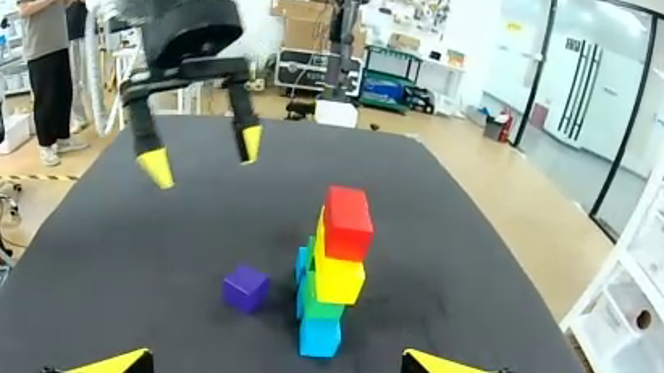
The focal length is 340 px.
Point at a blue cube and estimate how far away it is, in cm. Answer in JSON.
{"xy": [320, 335], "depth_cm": 27.6}
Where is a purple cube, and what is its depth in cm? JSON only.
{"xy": [244, 288], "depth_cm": 30.1}
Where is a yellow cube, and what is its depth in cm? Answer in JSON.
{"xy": [338, 278], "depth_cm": 24.8}
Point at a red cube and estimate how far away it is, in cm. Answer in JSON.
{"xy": [346, 222], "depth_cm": 24.3}
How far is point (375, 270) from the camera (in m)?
0.386
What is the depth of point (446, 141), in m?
3.333
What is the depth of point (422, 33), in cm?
380.1
